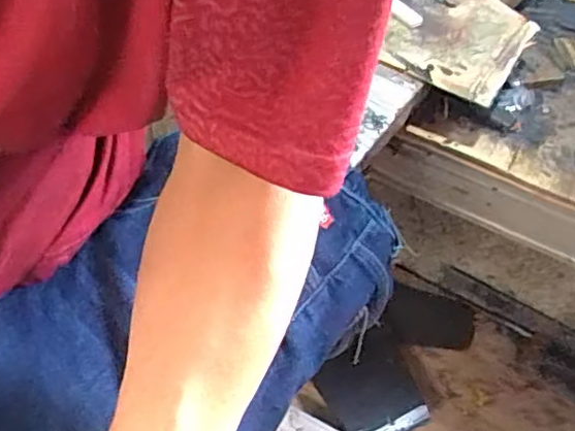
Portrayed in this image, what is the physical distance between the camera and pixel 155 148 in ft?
1.668

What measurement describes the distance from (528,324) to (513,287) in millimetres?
81

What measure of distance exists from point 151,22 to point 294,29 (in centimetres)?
5.9

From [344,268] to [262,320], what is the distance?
14.4cm

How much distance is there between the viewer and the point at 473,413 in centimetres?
128.7

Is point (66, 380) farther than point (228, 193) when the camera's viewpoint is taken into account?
Yes

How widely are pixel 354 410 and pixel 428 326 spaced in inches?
11.45

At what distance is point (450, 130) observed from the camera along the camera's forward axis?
24.04 inches

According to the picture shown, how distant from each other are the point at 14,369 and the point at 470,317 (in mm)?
1140

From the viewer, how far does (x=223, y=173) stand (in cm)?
30.5

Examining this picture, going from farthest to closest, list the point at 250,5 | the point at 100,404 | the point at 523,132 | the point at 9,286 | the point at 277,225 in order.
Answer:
the point at 523,132 → the point at 9,286 → the point at 100,404 → the point at 277,225 → the point at 250,5

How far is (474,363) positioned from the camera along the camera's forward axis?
136.6cm

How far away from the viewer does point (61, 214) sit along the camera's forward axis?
431mm

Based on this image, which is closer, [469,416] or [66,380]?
[66,380]

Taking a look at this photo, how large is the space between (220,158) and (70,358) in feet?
0.589

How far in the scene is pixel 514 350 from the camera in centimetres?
134.4

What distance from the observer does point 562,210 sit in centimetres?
58.7

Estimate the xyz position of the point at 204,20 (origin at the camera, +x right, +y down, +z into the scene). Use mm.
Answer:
(-32, -76, 258)

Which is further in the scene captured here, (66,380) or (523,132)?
(523,132)

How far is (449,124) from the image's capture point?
2.016 feet

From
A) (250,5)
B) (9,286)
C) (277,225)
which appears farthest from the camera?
(9,286)

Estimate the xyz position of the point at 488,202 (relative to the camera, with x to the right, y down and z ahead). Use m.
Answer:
(0.194, -0.012, 0.630)

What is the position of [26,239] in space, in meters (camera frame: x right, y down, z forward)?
(-0.163, 0.015, 0.417)
